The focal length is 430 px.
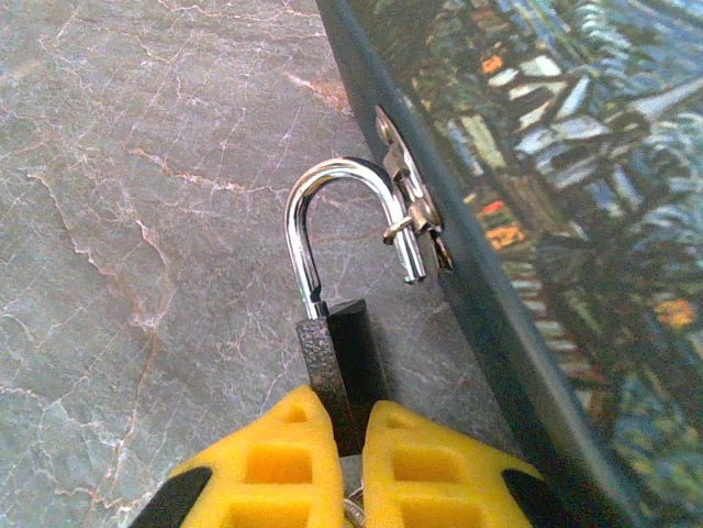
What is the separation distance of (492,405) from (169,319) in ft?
0.331

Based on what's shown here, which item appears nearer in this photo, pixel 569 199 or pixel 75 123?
pixel 569 199

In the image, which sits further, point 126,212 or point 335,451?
point 126,212

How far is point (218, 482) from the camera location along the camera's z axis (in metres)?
0.061

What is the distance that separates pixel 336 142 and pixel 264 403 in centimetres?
8.8

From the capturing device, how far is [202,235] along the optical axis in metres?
0.147

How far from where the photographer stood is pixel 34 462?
131 mm

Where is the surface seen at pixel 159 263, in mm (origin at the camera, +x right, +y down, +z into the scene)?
(-67, 1, 147)

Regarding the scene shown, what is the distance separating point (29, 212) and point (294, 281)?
0.119m

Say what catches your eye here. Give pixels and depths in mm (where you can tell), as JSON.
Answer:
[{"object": "little metal hasp", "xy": [409, 209], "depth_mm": 81}, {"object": "dark blue rectangular box", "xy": [527, 176]}, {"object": "small dark padlock", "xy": [341, 351], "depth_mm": 89}, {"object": "grey marbled bench", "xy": [131, 220], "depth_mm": 156}]

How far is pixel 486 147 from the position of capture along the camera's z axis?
0.055 metres

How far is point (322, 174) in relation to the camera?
9.0 centimetres

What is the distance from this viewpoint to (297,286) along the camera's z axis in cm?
13.3

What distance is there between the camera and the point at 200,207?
0.151 m

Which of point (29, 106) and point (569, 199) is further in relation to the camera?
point (29, 106)

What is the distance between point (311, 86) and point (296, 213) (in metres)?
0.088

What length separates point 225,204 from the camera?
0.490ft

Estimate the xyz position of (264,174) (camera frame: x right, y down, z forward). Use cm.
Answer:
(-3.2, -3.0, 15.0)
